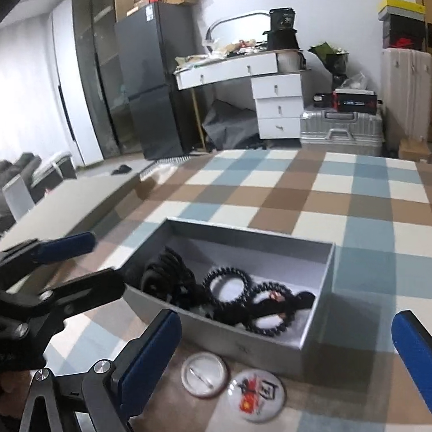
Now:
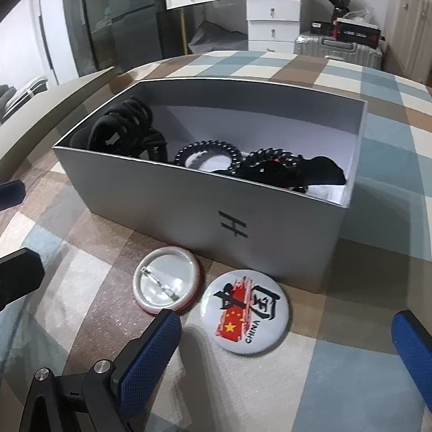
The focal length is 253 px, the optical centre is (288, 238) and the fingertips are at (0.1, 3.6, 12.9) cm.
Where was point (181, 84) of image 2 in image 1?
[199, 227]
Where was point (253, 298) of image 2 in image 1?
[261, 387]
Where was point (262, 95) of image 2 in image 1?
[260, 240]
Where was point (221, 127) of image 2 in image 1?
[233, 257]
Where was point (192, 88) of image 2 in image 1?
[208, 231]
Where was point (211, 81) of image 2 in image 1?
[221, 228]
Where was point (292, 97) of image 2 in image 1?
[281, 242]
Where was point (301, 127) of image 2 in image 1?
[291, 260]
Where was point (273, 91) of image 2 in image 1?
[267, 239]
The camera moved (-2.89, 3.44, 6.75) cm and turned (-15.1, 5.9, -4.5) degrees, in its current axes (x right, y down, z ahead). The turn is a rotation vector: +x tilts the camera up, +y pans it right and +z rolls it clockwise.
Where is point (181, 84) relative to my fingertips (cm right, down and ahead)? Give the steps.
Same point in image 1: (199, 227)
Lens distortion: too large to triangulate
Estimated depth ≈ 15.1 cm
Right of the camera ≈ -8.0 cm
Down from the camera ≈ -11.5 cm
From the fingertips = (right, down, depth) − fingertips = (-8.0, -11.5, 15.1) − (0.1, 3.6, 12.9) = (-8.1, -15.1, 2.2) cm
Between the fingers? no
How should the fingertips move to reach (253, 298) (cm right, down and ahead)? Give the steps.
Same point in image 1: (261, 387)
Lens distortion: too large to triangulate
Estimated depth ≈ 11.8 cm
Right of the camera = (x − centre x) × depth ÷ focal length = (253 − 288) × 11.8 ÷ 253 = -1.6 cm
Down from the camera = (y − centre y) × depth ÷ focal length = (298 − 238) × 11.8 ÷ 253 = 2.8 cm
From the fingertips = (right, down, depth) − fingertips = (-1.6, 2.8, 11.8) − (0.1, 3.6, 12.9) = (-1.7, -0.8, -1.1) cm
Between the fingers? maybe
